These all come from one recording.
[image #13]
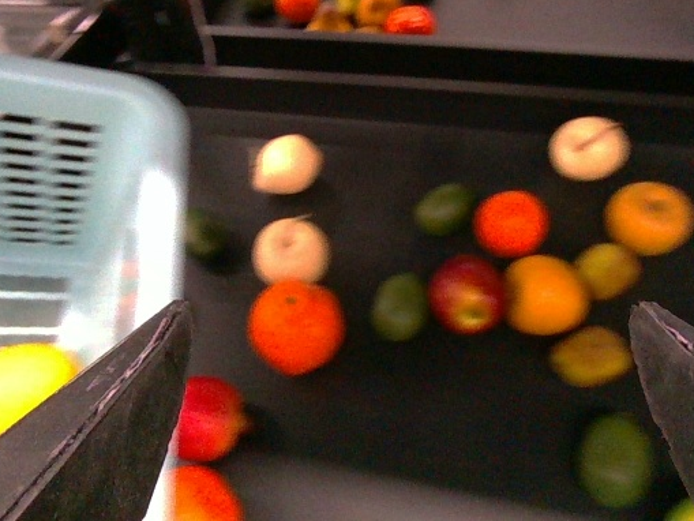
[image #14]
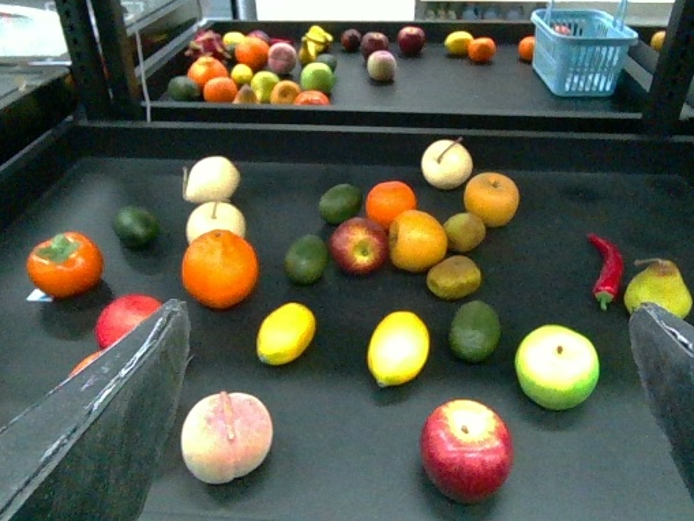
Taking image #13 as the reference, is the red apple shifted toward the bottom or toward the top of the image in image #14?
toward the bottom
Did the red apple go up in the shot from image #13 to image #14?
no
